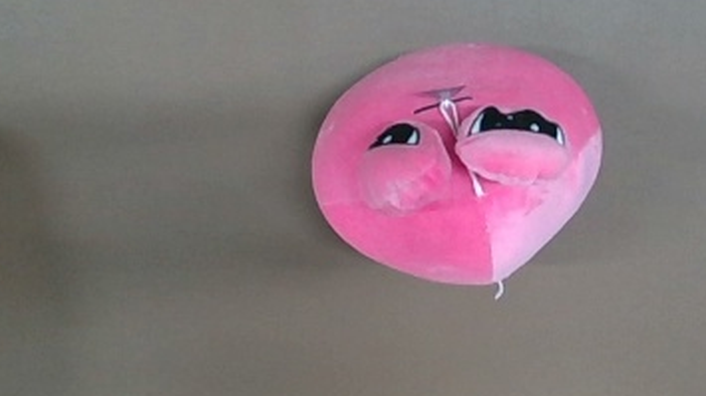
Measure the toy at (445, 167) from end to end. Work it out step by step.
Actual span ≈ 16.7 cm
Edges: (362, 251), (549, 64)
Span in the image = √((549 − 362)² + (251 − 64)²) = 264 px
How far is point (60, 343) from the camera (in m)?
0.621
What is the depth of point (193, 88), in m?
0.567
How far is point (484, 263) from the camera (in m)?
0.448
